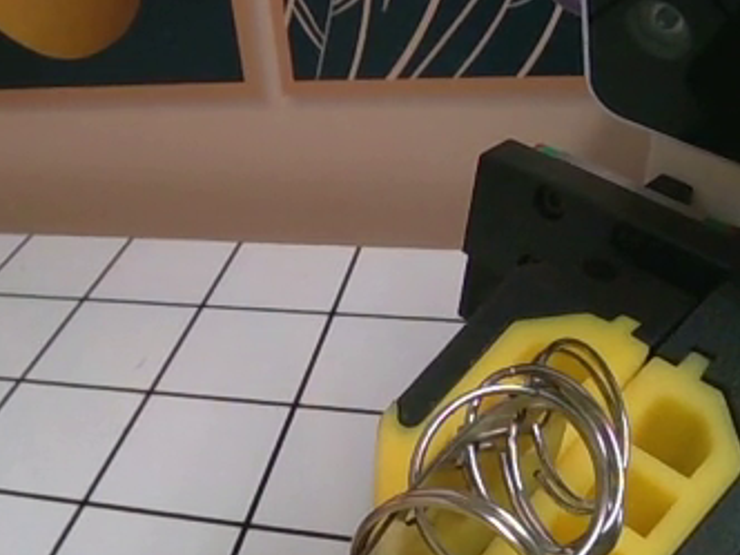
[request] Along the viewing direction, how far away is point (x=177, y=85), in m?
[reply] About 0.740 meters.
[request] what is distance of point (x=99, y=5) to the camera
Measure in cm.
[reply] The depth is 71.6 centimeters.
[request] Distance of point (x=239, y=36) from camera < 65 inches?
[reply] Yes.
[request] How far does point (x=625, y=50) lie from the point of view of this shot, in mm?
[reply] It's roughly 135 millimeters from the lens.
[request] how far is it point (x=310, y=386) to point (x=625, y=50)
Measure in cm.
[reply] roughly 44.6 centimeters
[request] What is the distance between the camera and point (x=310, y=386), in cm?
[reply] Close to 56.3 centimeters.
